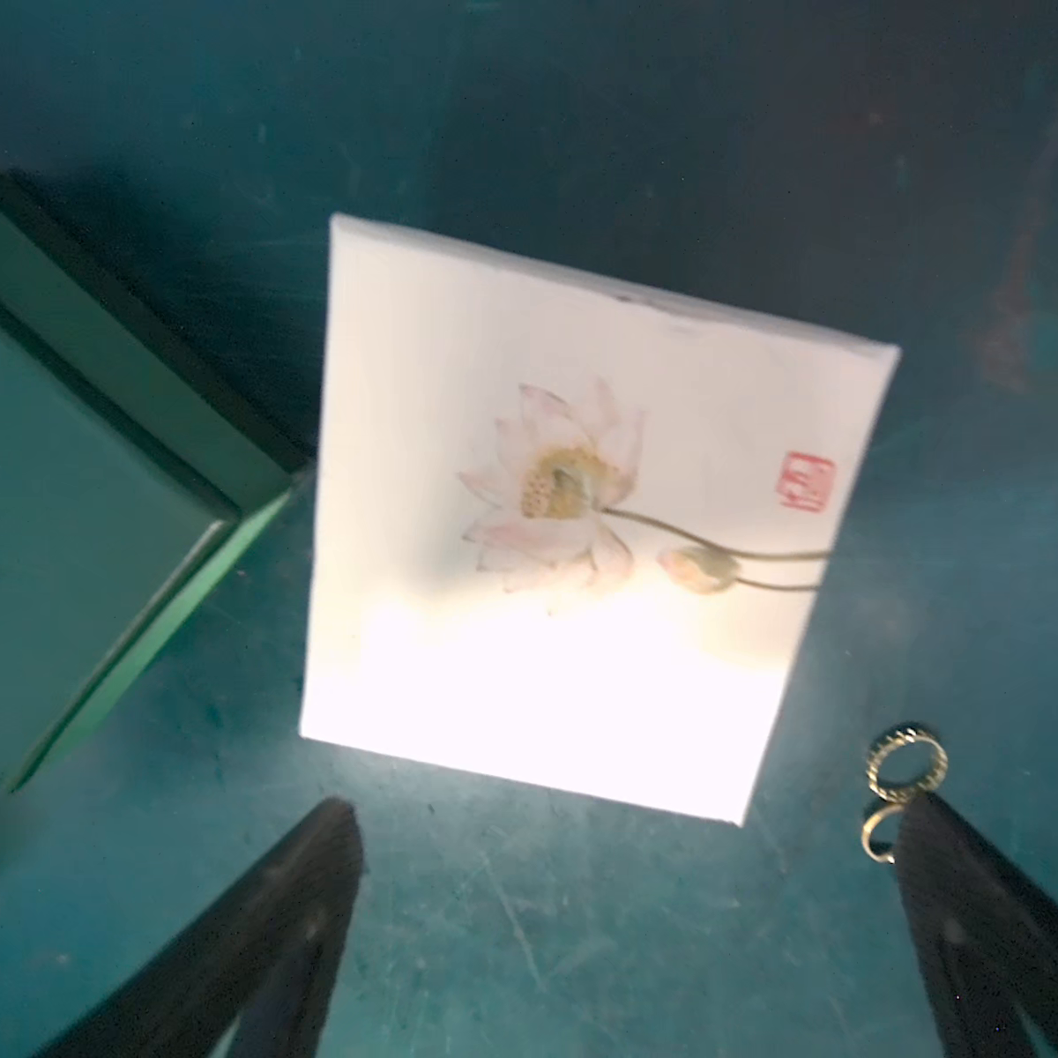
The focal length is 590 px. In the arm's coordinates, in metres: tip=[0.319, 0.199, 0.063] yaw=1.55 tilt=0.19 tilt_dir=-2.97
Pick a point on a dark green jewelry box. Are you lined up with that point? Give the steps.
Dark green jewelry box: pixel (24, 475)
Spot straight below the gripper: (618, 774)
Gap right in the picture ≈ -0.102 m
Gap up in the picture ≈ 0.052 m
Picture right, in the arm's axes = (cos(yaw), sin(yaw)) = (cos(1.55), sin(1.55)) = (0.021, 1.000)
Picture up, in the arm's axes = (-sin(yaw), cos(yaw)) = (-1.000, 0.021)
Move = gap right × picture right + gap up × picture up = -0.102 × (0.021, 1.000) + 0.052 × (-1.000, 0.021) = (-0.054, -0.101) m
Goal = tip + move = (0.319, 0.199) + (-0.054, -0.101) = (0.265, 0.098) m
Distance to move = √((-0.054)² + (-0.101)²) = 0.115 m
Lined up (within 0.02 m)? 0.115 ≥ 0.02, so no
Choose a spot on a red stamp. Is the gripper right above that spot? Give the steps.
Red stamp: pixel (805, 475)
Spot straight below the gripper: (618, 774)
Gap right in the picture ≈ 0.029 m
Gap up in the picture ≈ 0.054 m
Picture right, in the arm's axes = (cos(yaw), sin(yaw)) = (cos(1.55), sin(1.55)) = (0.021, 1.000)
Picture up, in the arm's axes = (-sin(yaw), cos(yaw)) = (-1.000, 0.021)
Move = gap right × picture right + gap up × picture up = 0.029 × (0.021, 1.000) + 0.054 × (-1.000, 0.021) = (-0.053, 0.030) m
Goal = tip + move = (0.319, 0.199) + (-0.053, 0.030) = (0.266, 0.229) m
Distance to move = √((-0.053)² + 0.030²) = 0.061 m
Lined up (within 0.02 m)? 0.061 ≥ 0.02, so no
